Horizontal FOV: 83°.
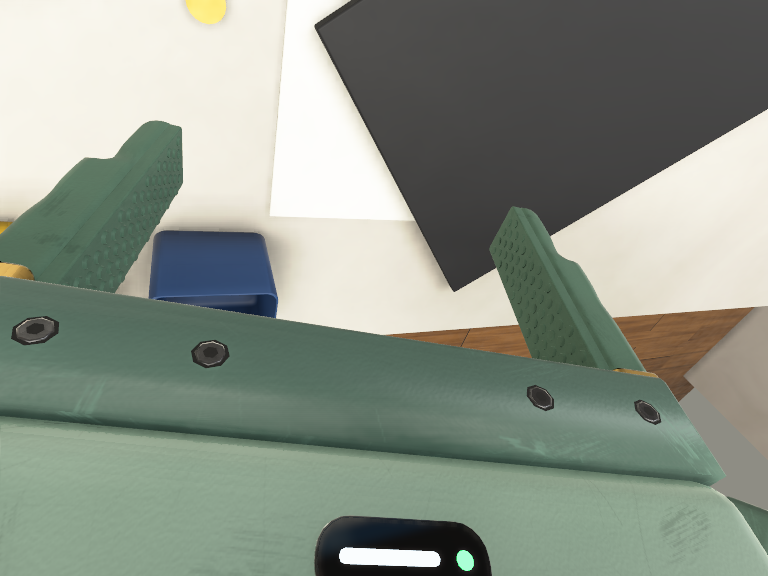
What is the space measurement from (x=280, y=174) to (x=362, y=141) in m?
0.082

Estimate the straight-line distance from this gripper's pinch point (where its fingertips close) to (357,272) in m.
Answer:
0.364

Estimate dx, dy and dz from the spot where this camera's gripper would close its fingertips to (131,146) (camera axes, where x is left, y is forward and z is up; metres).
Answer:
(0.056, -0.035, 0.005)

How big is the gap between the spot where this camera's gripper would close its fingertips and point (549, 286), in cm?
7.1

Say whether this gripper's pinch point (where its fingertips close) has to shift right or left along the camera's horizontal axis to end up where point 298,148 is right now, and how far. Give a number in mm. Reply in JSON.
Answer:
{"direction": "left", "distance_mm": 66}

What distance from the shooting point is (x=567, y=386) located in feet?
0.239

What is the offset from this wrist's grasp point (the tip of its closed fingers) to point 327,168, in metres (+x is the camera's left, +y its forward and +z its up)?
(0.043, 0.259, 0.081)

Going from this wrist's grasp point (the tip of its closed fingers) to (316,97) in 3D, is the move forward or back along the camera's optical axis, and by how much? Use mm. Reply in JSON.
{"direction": "forward", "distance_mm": 213}

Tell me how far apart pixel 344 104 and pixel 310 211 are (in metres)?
0.109

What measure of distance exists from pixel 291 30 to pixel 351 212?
17.4cm

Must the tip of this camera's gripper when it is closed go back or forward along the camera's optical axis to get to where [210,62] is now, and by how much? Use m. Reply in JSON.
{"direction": "forward", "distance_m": 0.175}

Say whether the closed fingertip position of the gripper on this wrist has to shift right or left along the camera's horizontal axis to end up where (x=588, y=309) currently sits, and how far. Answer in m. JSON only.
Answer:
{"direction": "right", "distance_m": 0.065}

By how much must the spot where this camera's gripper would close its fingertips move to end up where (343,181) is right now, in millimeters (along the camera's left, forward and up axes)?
(29, 274, 72)

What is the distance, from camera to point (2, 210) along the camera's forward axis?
344mm

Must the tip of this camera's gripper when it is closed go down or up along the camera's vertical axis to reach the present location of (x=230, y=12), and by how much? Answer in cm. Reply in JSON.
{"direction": "up", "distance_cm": 16.4}

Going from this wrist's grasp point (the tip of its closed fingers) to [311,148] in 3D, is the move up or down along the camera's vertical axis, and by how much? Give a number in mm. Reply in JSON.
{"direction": "up", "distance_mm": 94}

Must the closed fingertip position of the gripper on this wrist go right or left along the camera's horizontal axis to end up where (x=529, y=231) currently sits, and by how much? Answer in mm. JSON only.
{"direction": "right", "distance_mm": 58}

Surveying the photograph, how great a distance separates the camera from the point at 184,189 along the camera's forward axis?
1.248 feet

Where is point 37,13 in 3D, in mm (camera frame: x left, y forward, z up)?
(222, 276, 176)

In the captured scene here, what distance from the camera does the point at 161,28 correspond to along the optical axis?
0.988 feet
